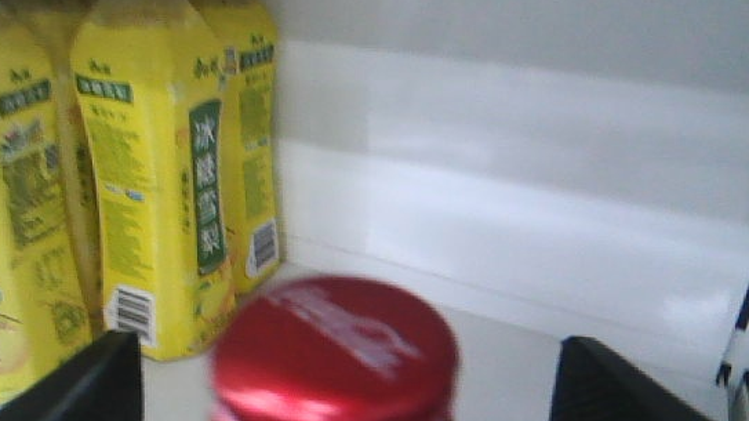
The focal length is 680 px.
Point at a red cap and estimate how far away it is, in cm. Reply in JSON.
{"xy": [334, 369], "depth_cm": 8.6}
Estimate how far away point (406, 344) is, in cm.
9.1
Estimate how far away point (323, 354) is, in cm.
8.8
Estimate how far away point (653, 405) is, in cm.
9.3
